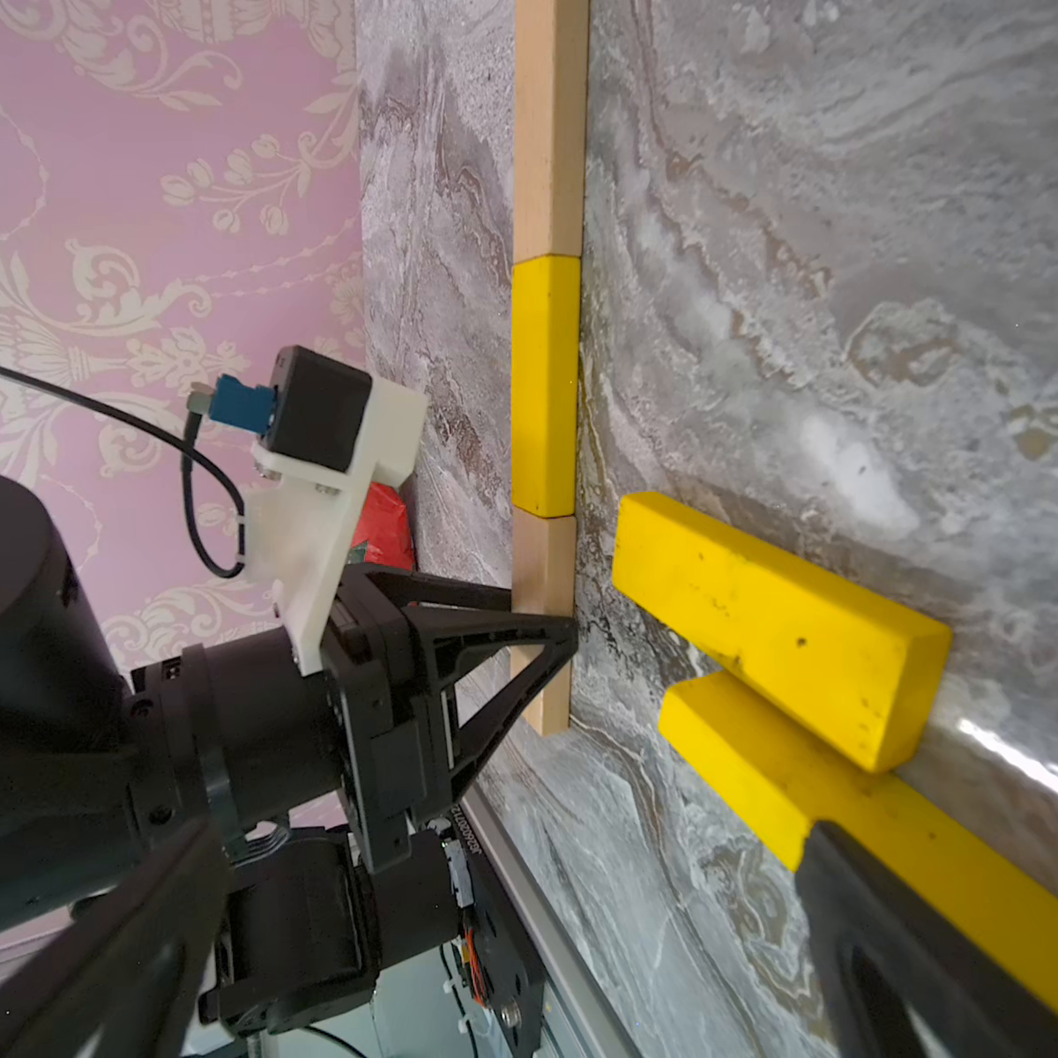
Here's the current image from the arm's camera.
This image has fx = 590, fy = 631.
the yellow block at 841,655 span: 88 mm
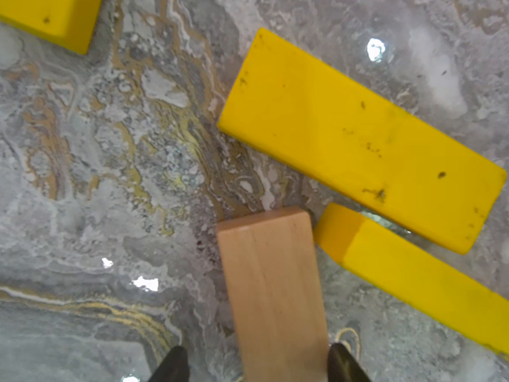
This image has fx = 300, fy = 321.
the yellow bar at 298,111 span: 89 mm
